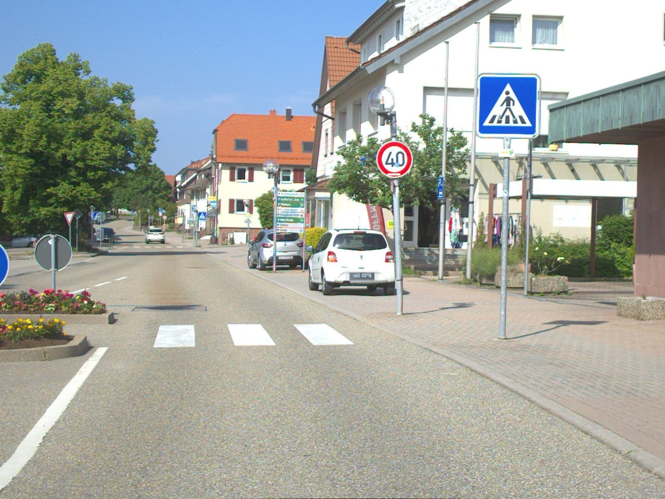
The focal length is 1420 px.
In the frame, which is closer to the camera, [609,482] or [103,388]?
[609,482]

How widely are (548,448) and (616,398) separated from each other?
108 inches

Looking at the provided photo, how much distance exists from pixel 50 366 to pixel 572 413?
6.27 m

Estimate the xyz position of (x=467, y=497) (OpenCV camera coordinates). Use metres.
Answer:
(0.76, 1.39, 8.07)

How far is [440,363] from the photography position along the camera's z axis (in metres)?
15.7

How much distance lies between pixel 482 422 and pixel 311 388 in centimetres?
265

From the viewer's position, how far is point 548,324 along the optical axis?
2110cm

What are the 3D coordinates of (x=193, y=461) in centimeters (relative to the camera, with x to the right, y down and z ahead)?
(-90, 137, 926)

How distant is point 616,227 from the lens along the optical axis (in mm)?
44763

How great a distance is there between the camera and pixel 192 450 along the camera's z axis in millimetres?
9711

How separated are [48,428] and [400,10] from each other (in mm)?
40276

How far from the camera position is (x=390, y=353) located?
55.2 feet

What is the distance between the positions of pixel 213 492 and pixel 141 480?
0.59 meters

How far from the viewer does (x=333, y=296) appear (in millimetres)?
30321

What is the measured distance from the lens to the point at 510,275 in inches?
1355

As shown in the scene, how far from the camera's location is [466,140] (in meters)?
42.3

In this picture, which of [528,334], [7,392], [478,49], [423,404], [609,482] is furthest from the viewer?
[478,49]

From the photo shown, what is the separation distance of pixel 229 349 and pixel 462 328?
179 inches

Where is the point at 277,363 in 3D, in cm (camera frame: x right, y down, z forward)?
(-61, 124, 1565)

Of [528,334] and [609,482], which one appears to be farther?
[528,334]

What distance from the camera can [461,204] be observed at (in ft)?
159

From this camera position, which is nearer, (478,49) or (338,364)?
(338,364)

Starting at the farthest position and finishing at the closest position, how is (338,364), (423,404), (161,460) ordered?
(338,364) → (423,404) → (161,460)
